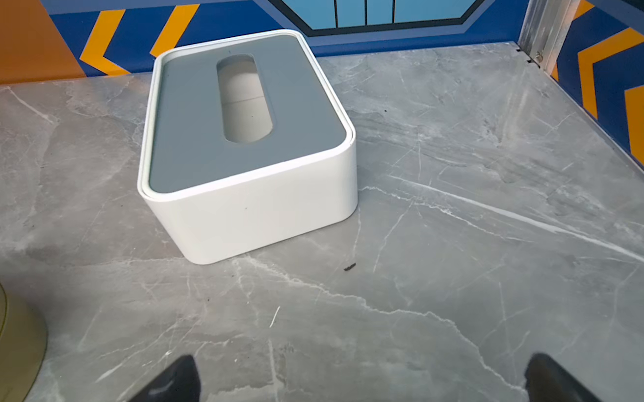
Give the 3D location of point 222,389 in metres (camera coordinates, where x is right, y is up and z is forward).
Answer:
(-0.048, -0.088, 0.178)

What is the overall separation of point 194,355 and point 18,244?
16.1 centimetres

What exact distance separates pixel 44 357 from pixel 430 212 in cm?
23.6

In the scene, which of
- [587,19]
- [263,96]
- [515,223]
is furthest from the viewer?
[587,19]

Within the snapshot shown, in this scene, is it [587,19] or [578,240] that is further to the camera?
[587,19]

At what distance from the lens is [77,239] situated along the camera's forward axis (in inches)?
9.96

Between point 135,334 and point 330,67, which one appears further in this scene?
point 330,67

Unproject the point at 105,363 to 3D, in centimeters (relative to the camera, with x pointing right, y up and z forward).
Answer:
(-11.2, -7.9, 19.5)

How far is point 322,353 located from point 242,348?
0.044m

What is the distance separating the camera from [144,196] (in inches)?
7.31

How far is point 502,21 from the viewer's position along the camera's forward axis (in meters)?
0.402

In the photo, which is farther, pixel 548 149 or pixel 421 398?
pixel 548 149

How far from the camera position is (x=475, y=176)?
0.808ft

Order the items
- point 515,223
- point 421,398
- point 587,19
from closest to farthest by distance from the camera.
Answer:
point 421,398 → point 515,223 → point 587,19

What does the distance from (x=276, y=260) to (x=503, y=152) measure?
198mm

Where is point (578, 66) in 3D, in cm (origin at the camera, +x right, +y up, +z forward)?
(31.2, 15.3, 35.7)

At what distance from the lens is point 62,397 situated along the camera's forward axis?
0.614ft

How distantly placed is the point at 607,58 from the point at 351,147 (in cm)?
33.4

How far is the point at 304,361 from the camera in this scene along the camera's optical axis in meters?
0.180

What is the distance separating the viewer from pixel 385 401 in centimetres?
16.3

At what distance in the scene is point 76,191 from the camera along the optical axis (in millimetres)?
285

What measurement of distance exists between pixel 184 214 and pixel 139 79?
0.280 metres

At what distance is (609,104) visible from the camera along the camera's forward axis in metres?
0.318
